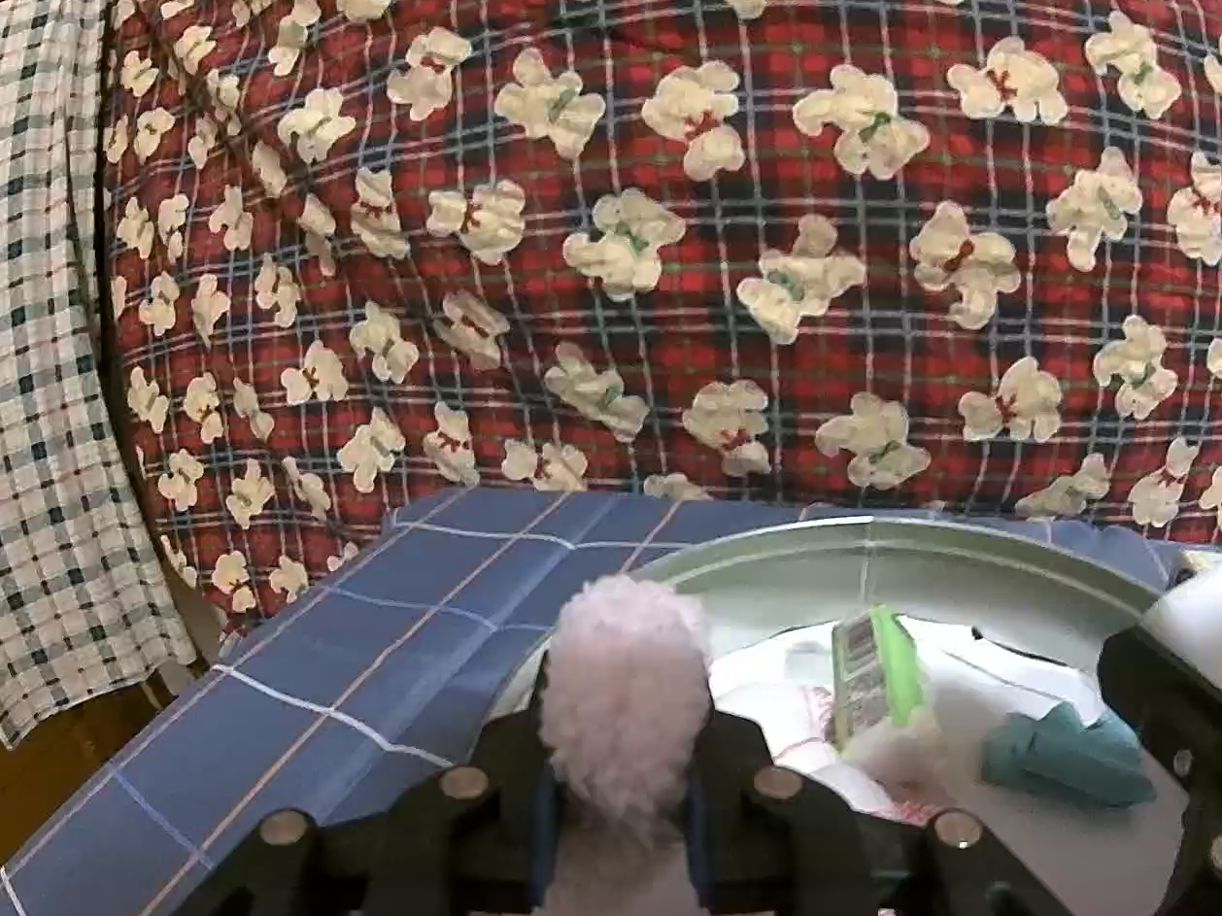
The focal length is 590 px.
In the frame, the fluffy pink scrunchie relative to the teal cloth at (1066, 755) is on the left.
Pushing the fluffy pink scrunchie to the teal cloth at (1066, 755) moves it, in depth from the camera, farther
